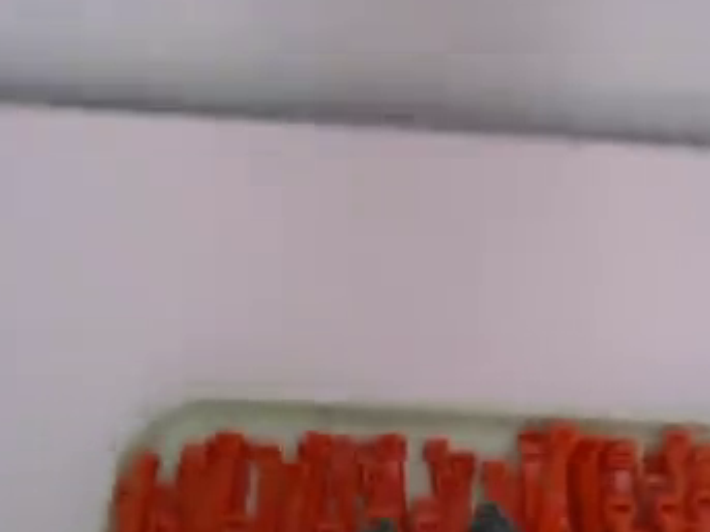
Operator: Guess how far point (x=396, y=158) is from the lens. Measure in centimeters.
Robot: 35.4
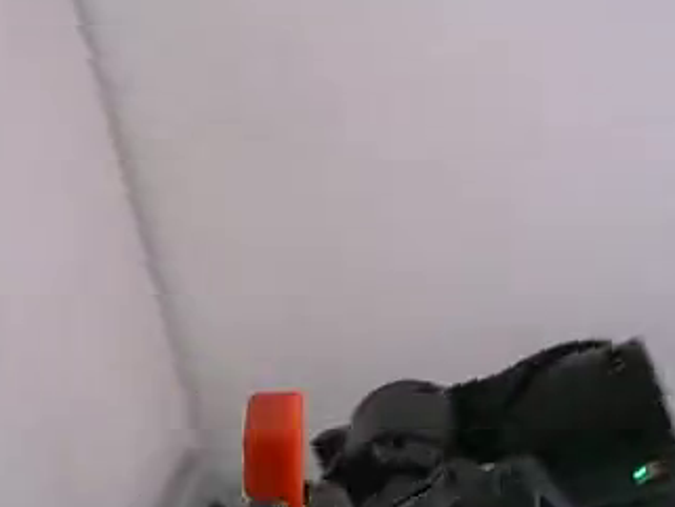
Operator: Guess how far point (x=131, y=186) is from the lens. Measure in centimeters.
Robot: 99.0
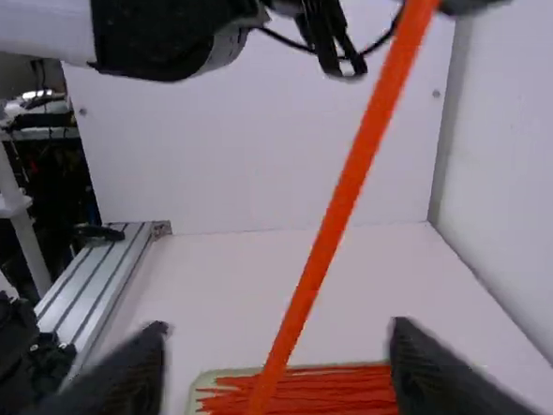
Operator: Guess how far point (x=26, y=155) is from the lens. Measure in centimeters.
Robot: 165.0
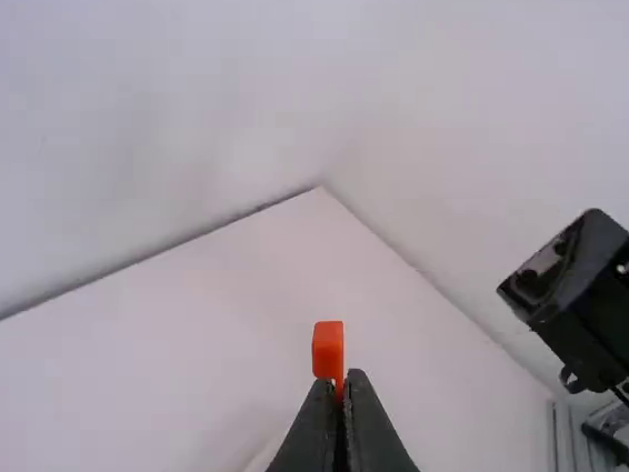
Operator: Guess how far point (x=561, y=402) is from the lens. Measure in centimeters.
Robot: 85.7
